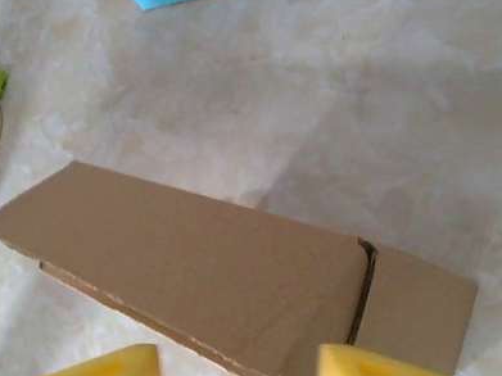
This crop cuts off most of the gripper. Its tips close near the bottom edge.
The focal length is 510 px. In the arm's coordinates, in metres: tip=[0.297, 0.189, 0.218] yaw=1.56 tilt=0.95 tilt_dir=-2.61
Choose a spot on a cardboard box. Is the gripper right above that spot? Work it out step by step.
Cardboard box: pixel (251, 288)
Going straight down, the gripper lands at: (479, 350)
Gap right in the picture ≈ -0.026 m
Gap up in the picture ≈ 0.020 m
Picture right, in the arm's axes = (cos(yaw), sin(yaw)) = (cos(1.56), sin(1.56)) = (0.011, 1.000)
Picture up, in the arm's axes = (-sin(yaw), cos(yaw)) = (-1.000, 0.011)
Move = gap right × picture right + gap up × picture up = -0.026 × (0.011, 1.000) + 0.020 × (-1.000, 0.011) = (-0.020, -0.026) m
Target = tip + move = (0.297, 0.189) + (-0.020, -0.026) = (0.277, 0.163) m
Distance to move = √((-0.020)² + (-0.026)²) = 0.033 m
Lined up (within 0.02 m)? 0.033 ≥ 0.02, so no
